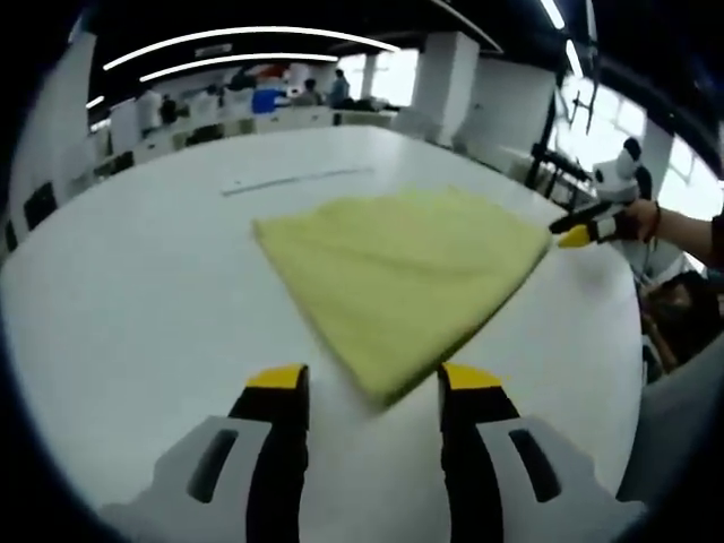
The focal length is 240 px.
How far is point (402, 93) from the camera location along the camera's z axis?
13.552ft

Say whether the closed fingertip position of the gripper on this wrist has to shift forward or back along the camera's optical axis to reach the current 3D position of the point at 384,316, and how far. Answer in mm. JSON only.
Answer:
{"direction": "forward", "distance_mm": 50}

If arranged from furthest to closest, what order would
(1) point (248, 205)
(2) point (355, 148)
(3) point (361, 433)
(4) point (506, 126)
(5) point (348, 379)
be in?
(4) point (506, 126)
(2) point (355, 148)
(1) point (248, 205)
(5) point (348, 379)
(3) point (361, 433)

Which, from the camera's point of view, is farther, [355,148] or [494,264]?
[355,148]

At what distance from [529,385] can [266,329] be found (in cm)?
19.8

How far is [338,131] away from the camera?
0.807 m

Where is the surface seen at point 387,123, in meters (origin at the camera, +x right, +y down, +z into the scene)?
(0.189, -1.646, 2.404)

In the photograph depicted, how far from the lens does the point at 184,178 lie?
37.7 centimetres

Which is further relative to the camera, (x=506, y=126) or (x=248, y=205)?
(x=506, y=126)

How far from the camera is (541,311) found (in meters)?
0.195

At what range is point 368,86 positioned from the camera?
15.105ft

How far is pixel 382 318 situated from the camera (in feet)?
0.567

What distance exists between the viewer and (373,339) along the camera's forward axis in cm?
15.8

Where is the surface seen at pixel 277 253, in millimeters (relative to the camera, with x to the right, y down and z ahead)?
(-89, -13, 217)

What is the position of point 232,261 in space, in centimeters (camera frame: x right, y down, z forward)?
(-13.3, -0.5, 20.3)

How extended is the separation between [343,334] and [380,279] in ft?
0.206

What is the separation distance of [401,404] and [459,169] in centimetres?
60.4

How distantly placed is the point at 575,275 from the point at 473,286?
8.12 inches

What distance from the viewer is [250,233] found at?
0.242 metres

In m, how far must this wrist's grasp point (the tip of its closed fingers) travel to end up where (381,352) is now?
0.029

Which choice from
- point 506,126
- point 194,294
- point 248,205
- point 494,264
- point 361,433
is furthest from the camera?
point 506,126

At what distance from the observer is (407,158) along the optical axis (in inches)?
22.33

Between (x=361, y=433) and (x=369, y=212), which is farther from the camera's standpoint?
(x=369, y=212)

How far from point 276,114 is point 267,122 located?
113mm

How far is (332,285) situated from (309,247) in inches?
2.27

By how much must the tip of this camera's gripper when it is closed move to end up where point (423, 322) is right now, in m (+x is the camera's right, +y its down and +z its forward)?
(0.042, -0.009, 0.049)

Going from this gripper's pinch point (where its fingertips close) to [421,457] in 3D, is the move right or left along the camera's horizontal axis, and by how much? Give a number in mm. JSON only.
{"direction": "right", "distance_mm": 30}
